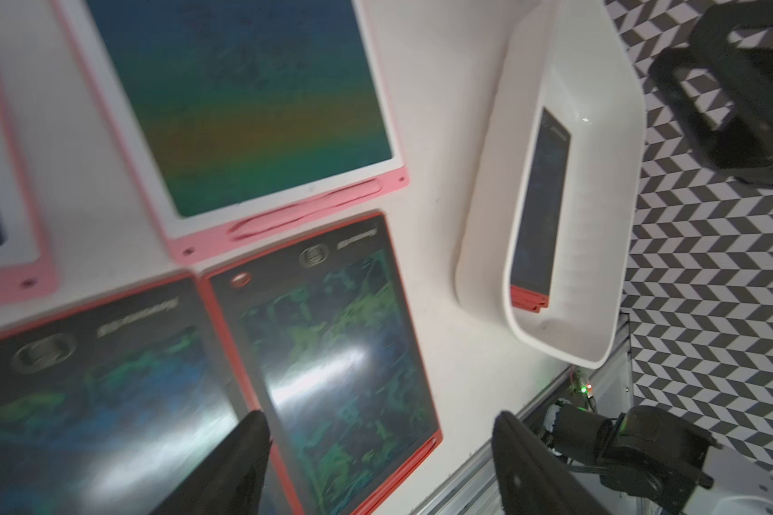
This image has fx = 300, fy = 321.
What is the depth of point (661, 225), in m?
0.536
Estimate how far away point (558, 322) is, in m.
0.404
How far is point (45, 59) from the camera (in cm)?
14.5
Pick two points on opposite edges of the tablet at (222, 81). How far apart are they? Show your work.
Real size: about 19.2 cm
Edge pixels: (109, 121), (366, 31)
Size in pixels = sqrt((366 - 109)^2 + (121 - 31)^2) = 272 px
